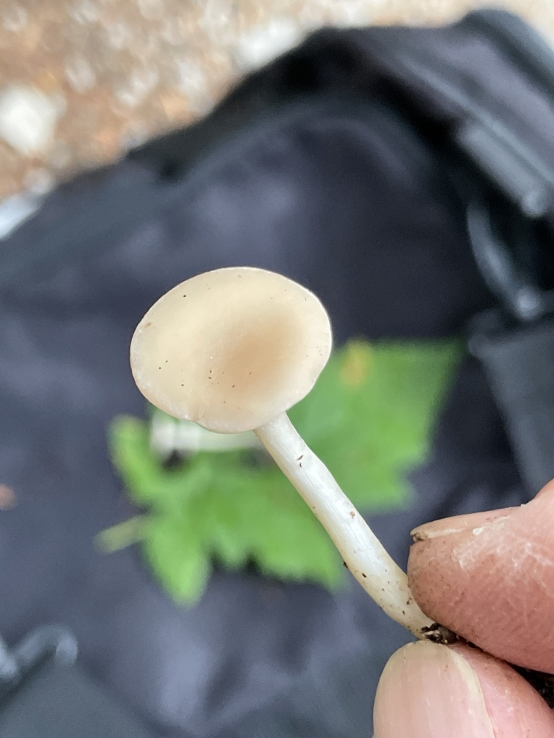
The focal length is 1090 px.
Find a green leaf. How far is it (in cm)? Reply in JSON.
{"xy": [260, 500], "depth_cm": 22.1}
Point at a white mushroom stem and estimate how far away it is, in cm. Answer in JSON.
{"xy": [343, 525], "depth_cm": 14.8}
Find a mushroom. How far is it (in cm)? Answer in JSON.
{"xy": [252, 388], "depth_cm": 13.3}
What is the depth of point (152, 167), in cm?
22.9
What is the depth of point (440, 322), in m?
0.234
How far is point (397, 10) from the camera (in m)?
0.293
